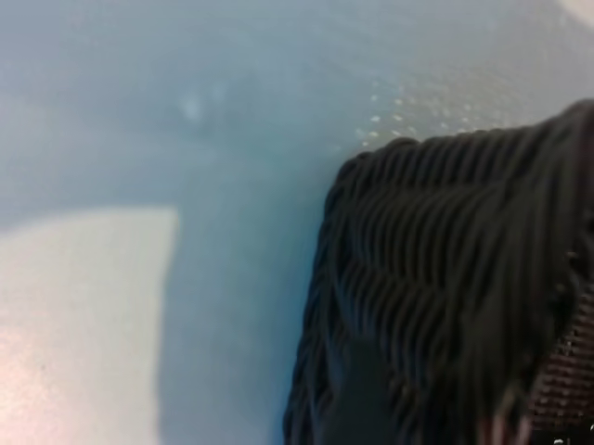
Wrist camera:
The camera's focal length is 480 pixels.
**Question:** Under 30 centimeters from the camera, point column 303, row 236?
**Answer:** Yep

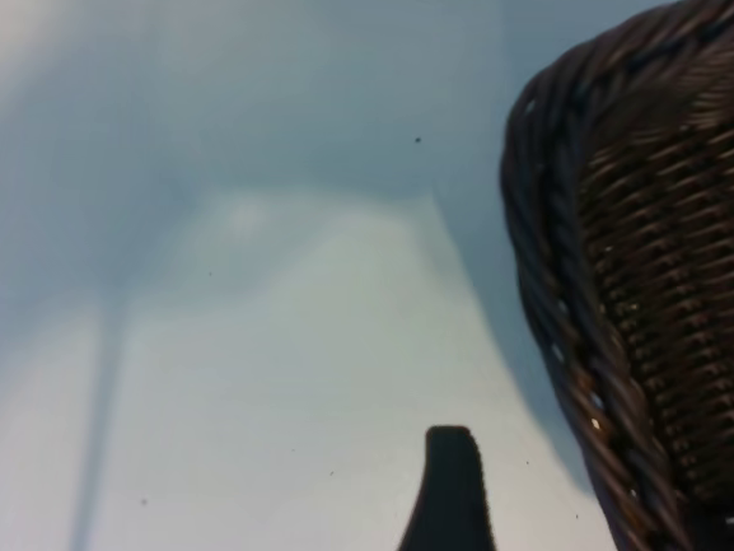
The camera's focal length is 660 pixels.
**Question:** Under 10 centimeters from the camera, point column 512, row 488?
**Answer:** Nope

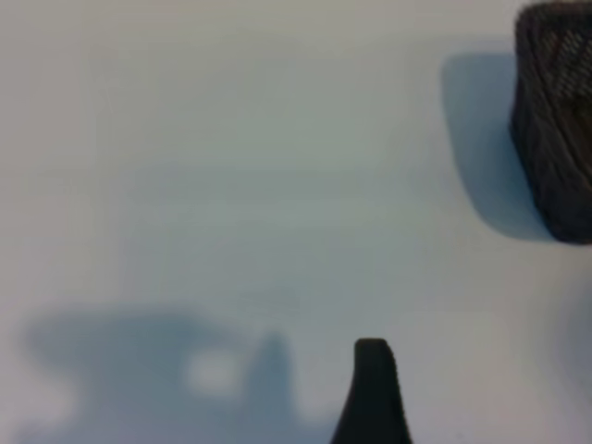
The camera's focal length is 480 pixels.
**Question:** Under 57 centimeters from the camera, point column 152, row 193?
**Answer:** Yep

